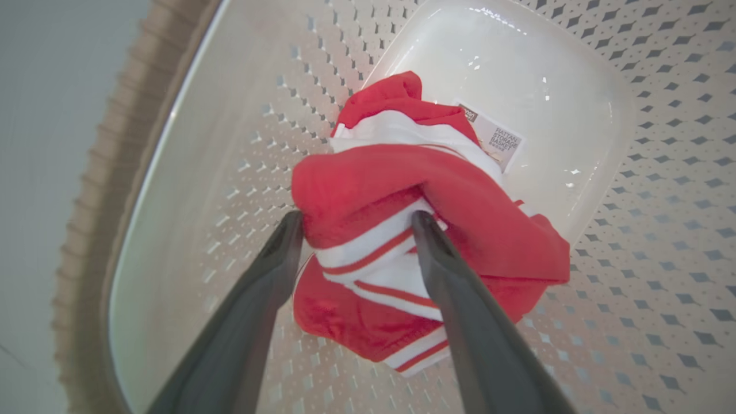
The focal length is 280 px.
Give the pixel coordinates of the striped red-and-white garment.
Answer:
[402, 190]

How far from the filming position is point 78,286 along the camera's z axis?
0.073 meters

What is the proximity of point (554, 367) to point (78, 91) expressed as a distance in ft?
1.379

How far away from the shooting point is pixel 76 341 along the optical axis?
0.238 feet

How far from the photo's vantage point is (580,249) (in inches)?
7.45

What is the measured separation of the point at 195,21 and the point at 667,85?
24.9 cm

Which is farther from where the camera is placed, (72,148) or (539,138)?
(72,148)

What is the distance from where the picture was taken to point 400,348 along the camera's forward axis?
14.4 cm

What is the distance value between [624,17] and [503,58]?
0.228 ft

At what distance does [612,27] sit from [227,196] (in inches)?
9.67

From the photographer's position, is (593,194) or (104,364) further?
(593,194)

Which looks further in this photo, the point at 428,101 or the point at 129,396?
the point at 428,101

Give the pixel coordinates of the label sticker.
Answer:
(499,143)

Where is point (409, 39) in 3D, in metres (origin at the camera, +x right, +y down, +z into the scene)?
(0.028, -0.113, 0.199)

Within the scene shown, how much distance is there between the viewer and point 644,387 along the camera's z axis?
0.121 metres

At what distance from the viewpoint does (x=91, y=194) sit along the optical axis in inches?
2.78

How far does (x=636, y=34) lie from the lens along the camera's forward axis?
16.4 cm

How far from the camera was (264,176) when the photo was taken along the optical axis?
150mm

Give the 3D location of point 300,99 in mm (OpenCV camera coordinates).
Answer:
(-36, -51, 146)
